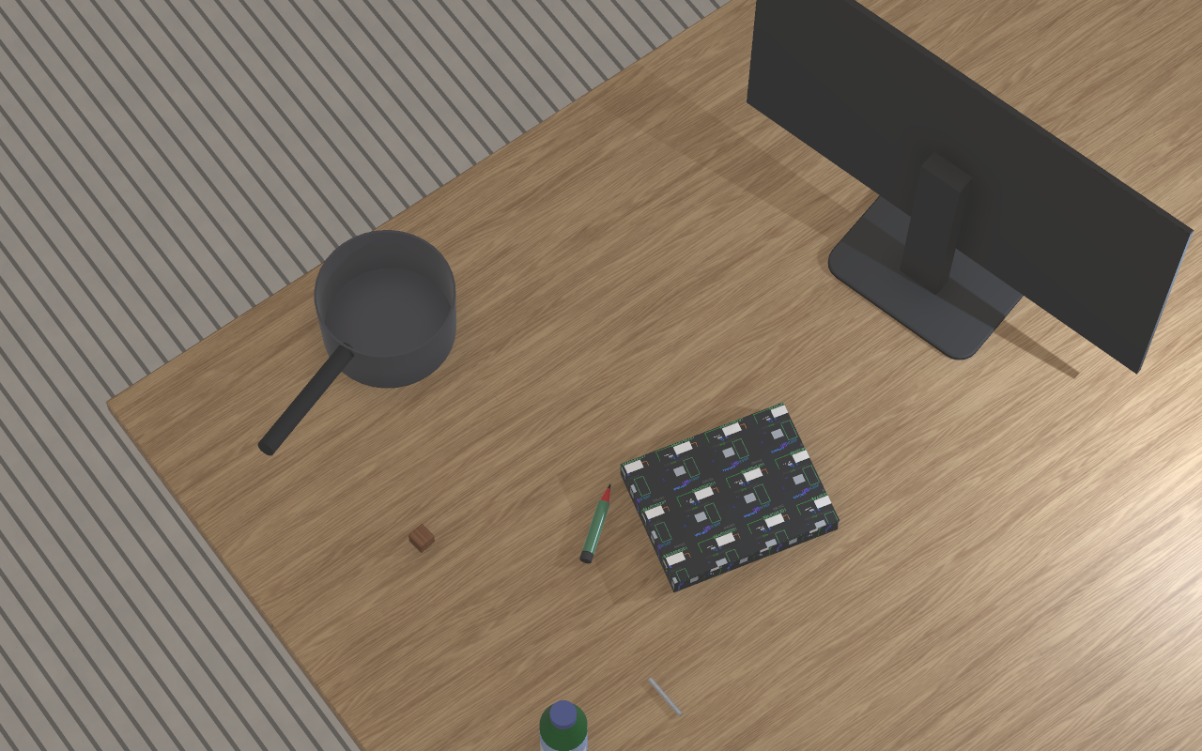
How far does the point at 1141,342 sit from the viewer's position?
3712mm

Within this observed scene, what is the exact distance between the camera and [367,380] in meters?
3.860

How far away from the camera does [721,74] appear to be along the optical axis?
159.78 inches

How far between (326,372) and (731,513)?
1.662 feet

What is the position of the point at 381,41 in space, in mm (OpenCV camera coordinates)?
(-343, -523, 4996)

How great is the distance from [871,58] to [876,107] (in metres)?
0.096

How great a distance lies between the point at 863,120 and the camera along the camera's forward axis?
376.0 cm

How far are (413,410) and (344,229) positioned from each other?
1045 millimetres

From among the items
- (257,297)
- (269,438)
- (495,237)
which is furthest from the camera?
(257,297)

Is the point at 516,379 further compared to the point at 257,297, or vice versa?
the point at 257,297

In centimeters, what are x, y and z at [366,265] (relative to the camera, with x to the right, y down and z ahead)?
(-28.8, -13.6, 391.9)

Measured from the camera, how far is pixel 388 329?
153.59 inches

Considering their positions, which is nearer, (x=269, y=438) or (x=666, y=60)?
(x=269, y=438)

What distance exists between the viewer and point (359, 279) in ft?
12.893

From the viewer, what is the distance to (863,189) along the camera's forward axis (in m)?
3.991

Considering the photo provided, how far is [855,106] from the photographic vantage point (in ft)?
12.288

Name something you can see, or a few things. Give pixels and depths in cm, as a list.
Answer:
- bottle [563,728]: 356.2 cm
- pot [377,318]: 390.7 cm

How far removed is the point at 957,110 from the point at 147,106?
1.753m
